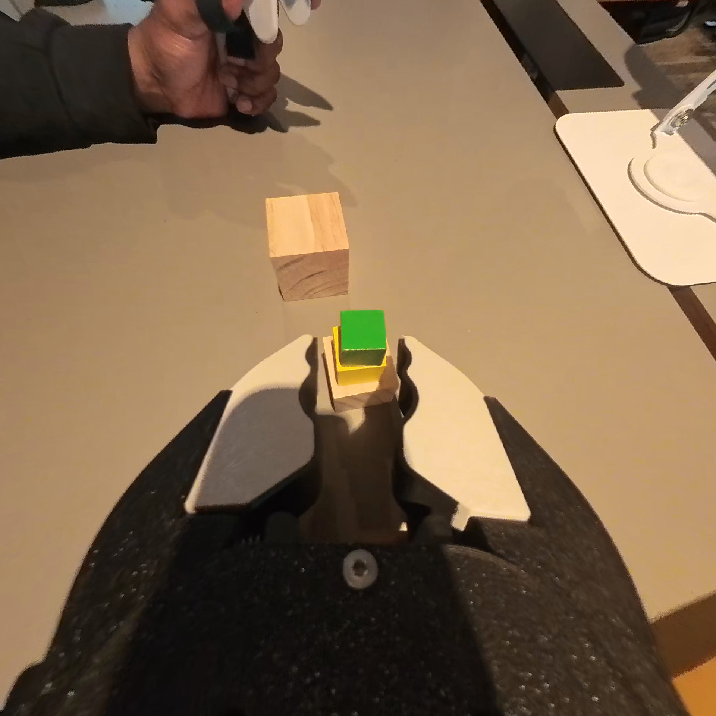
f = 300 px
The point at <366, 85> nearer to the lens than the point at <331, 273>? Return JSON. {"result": false}
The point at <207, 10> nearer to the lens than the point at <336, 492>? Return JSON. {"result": false}
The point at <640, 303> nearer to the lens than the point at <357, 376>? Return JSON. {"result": false}
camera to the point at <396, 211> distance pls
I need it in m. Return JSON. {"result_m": 0.274}
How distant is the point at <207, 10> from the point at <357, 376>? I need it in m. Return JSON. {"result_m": 0.283}
